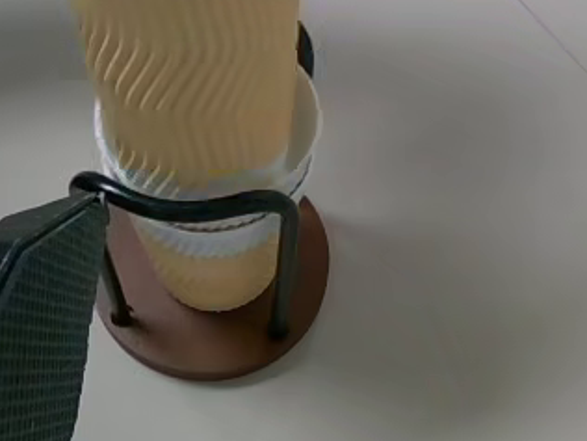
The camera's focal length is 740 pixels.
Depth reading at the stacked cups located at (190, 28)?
~167 mm

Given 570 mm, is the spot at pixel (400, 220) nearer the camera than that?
yes

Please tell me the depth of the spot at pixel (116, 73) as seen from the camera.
~180 mm

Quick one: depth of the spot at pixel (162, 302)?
~306 mm

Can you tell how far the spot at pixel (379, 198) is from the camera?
~341 mm

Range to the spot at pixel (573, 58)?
~395 mm

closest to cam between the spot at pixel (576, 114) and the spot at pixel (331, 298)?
the spot at pixel (331, 298)

